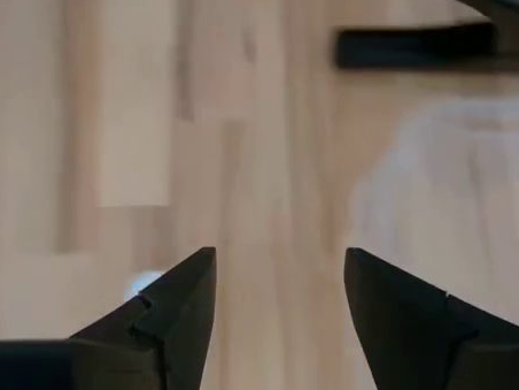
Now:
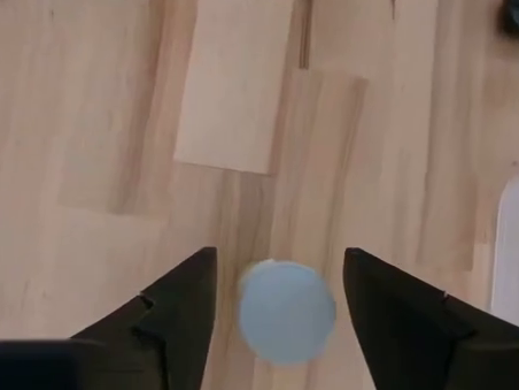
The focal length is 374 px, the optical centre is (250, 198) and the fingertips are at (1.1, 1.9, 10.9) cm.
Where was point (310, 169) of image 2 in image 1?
[202, 197]
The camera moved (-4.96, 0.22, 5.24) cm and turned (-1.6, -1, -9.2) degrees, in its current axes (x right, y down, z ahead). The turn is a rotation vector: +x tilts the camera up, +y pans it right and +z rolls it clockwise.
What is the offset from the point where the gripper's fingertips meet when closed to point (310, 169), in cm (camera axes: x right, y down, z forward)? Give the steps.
Same point in image 1: (202, 197)
Lens distortion: small
Without the rotation = (202, 197) rotated by (1.6, 1, 9.2) degrees = (210, 179)
Parallax in x = 210 - 310 = -100 px
Pixels from centre = 210 - 250 = -40 px
Depth = (focal length * move right - pixels from centre * move ahead) / parallax = (374 * (-4.96) - (-40) * 5.24) / (-100) = (-1855.04 - (-209.6)) / (-100) = -1645.44 / (-100) = 16.5 cm
Right of the camera = (x - centre x) * depth / focal length = (310 - 250) * 16.5 / 374 = 2.6 cm
Down from the camera = (y - centre y) * depth / focal length = (169 - 198) * 16.5 / 374 = -1.3 cm
Offset = (right, down, depth) - fingertips = (2.6, -1.3, 16.5) - (1.1, 1.9, 10.9) = (1.5, -3.2, 5.6) cm
Between the fingers? no
